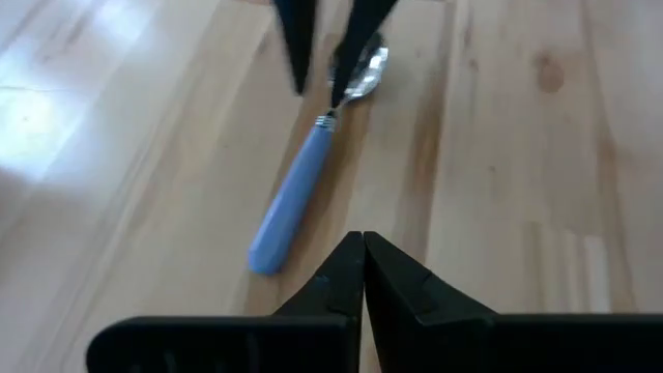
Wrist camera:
(1) Relative to my fingertips, how far to the side is the lavender-blue handle at pixel column 295, row 192 in centimetres? Format: JSON Use signs: + is right.
Solution: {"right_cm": -3.1}
(2) depth from camera for the lavender-blue handle at pixel column 295, row 192
In centimetres, please. Format: JSON
Solution: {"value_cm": 17.9}
